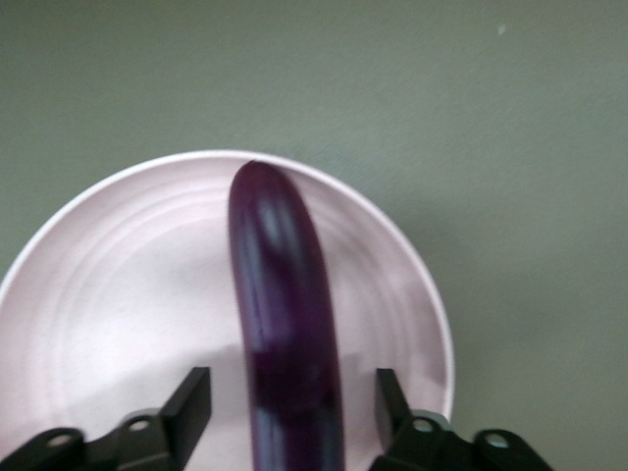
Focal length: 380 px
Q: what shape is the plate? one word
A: Round
Q: Please compute the straight-line distance between the purple eggplant at 285,314 and the point at 166,301.
A: 6.9 cm
Q: What's the z-distance of the purple eggplant at 285,314 from the camera?
A: 13.9 cm
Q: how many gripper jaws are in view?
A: Two gripper jaws are in view.
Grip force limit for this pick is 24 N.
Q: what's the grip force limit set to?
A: 24 N
Q: I'd like the distance from the camera to the point at 227,67.
A: 18.0 cm
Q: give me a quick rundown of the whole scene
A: A long, glossy purple eggplant lies on a pale pinkish-white plate, on a plain grey-green surface. Two black gripper jaws come in from the bottom edge, one on either side of the eggplant.
